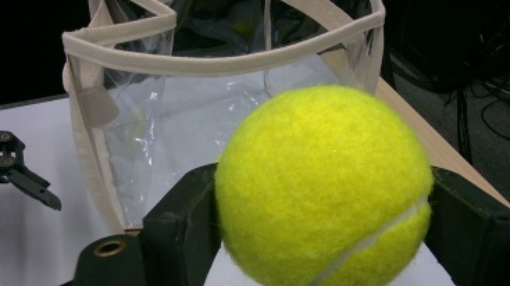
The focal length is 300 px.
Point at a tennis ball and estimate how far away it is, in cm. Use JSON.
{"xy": [324, 179], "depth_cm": 7.1}
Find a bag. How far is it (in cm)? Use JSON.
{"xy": [177, 64], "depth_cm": 15.1}
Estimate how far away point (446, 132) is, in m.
1.405
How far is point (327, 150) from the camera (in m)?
0.072
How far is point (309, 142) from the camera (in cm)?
7.4
